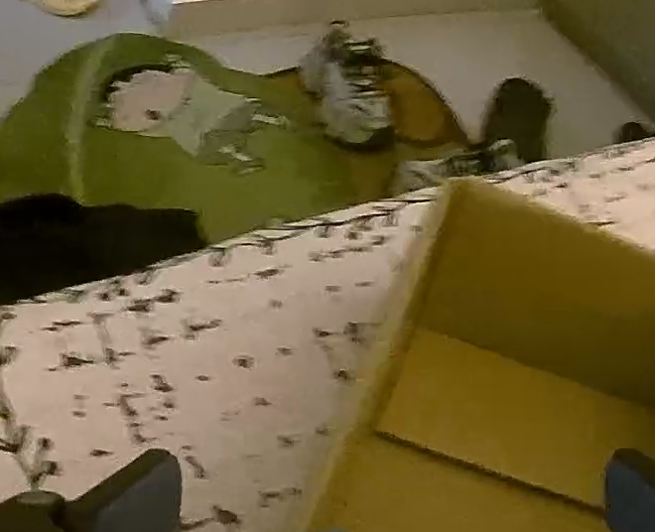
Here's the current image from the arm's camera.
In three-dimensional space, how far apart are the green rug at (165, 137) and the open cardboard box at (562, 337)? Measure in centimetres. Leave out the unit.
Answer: 89.1
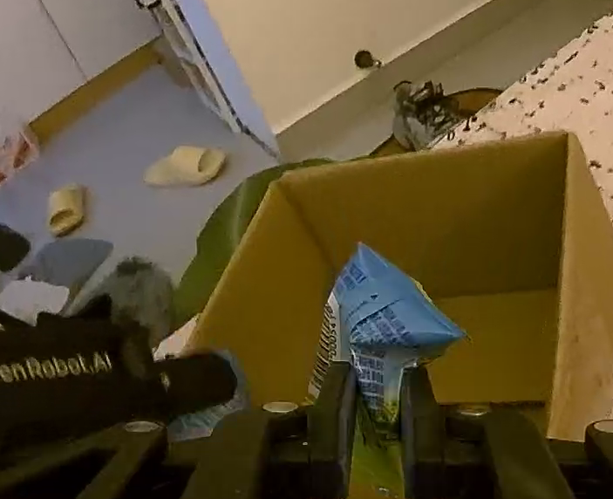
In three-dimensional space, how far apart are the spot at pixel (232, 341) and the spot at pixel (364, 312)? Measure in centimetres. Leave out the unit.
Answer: 15.0
